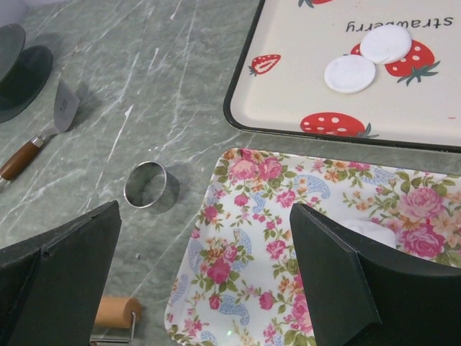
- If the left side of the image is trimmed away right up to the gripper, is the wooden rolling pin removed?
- yes
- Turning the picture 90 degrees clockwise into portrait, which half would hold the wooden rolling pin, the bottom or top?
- top
